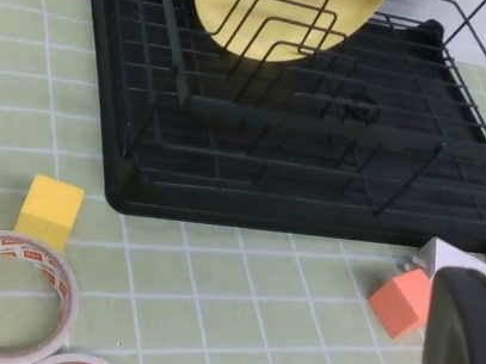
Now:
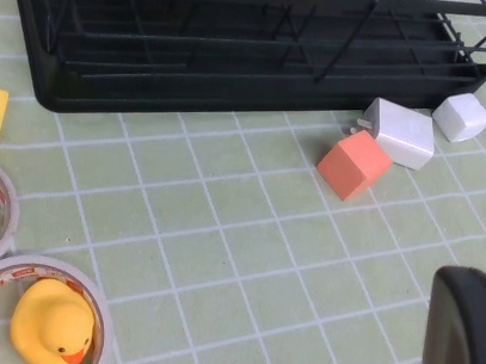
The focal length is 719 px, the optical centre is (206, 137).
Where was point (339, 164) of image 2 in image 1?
[392, 299]
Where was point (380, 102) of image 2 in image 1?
[437, 241]
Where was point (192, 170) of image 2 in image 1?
[246, 287]
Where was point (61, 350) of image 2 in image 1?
out of view
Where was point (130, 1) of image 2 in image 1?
[204, 116]
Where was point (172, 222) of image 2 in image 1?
[221, 338]
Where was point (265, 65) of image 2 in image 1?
[326, 191]
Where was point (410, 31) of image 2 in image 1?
[470, 174]
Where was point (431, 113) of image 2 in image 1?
out of view
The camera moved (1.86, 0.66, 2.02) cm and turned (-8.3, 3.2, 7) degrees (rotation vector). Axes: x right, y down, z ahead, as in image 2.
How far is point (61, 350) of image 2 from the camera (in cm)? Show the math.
In image 1: out of view, so can't triangulate
Estimated depth ≈ 39.3 cm
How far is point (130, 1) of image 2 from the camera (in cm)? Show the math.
In image 1: (204, 116)
Lens distortion: small
Without the rotation = (204, 116) rotated by (8.3, -3.2, -7) degrees = (154, 14)
Shift in x = 154 - 130 = 24 px
Pixels from centre = 154 - 206 = -52 px
Depth = (focal length × move right - pixels from centre × move ahead) / shift = (719 × 1.86 - (-52) × 2.02) / 24 = (1337.34 - (-105.04)) / 24 = 1442.38 / 24 = 60.1 cm
